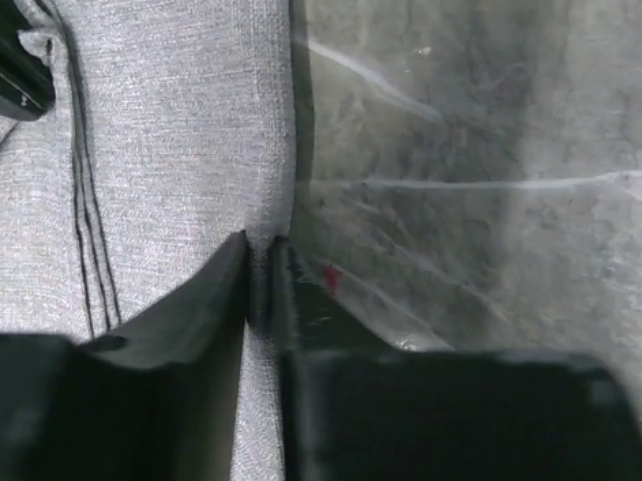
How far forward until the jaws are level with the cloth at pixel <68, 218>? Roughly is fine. about 0.02 m
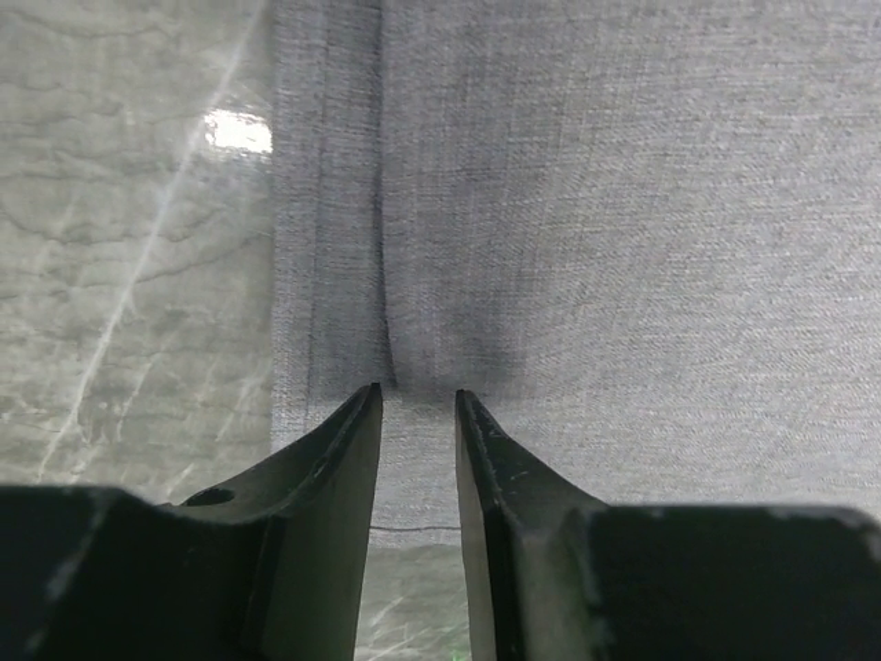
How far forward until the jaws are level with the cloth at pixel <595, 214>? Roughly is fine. about 0.02 m
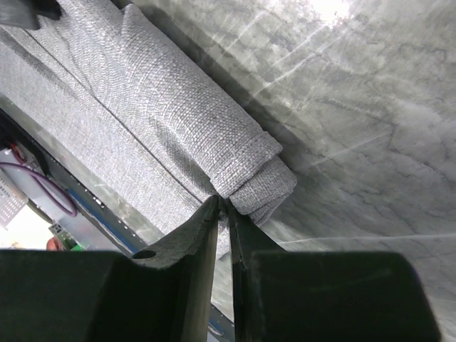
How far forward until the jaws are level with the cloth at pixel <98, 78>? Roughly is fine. about 0.06 m
